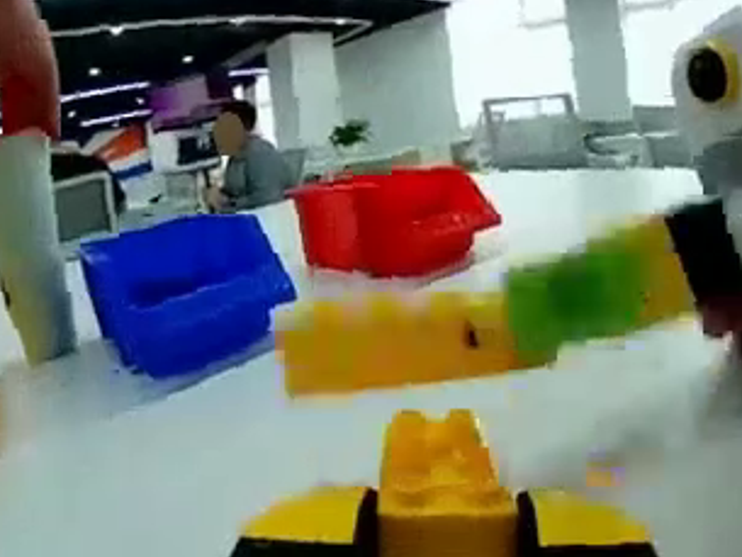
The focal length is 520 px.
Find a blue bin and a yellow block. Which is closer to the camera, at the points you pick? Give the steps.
Blue bin: pixel (152, 273), depth ~ 38.6 cm
Yellow block: pixel (383, 341), depth ~ 11.2 cm
Depths: 11.2 < 38.6
Closer: yellow block
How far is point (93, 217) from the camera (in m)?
2.217
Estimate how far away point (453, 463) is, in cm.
12.3
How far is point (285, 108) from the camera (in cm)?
590.5
